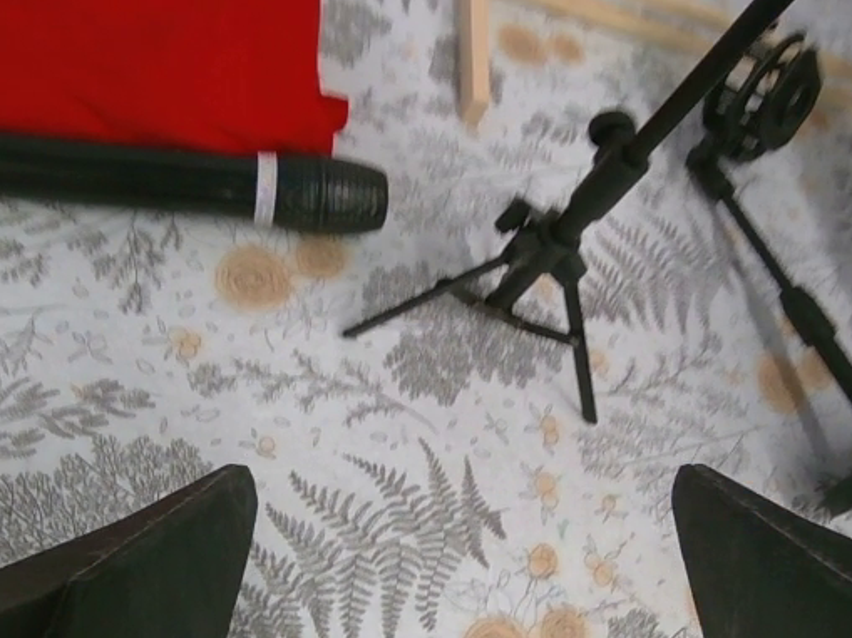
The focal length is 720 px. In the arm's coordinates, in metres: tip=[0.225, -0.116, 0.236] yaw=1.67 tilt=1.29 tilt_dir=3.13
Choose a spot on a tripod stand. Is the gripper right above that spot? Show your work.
Tripod stand: pixel (546, 231)
Going straight down, the gripper lands at: (293, 591)
Error right in the picture ~ 0.090 m
Error up in the picture ~ 0.164 m
Picture right, in the arm's axes = (cos(yaw), sin(yaw)) = (cos(1.67), sin(1.67)) = (-0.099, 0.995)
Picture up, in the arm's axes = (-sin(yaw), cos(yaw)) = (-0.995, -0.099)
Move = error right * picture right + error up * picture up = 0.090 * (-0.099, 0.995) + 0.164 * (-0.995, -0.099) = (-0.172, 0.073) m
Goal = tip + move = (0.225, -0.116) + (-0.172, 0.073) = (0.053, -0.043) m
Length of the move = sqrt((-0.172)**2 + 0.073**2) = 0.187 m
Lined up (within 0.02 m)? 0.187 >= 0.02, so no
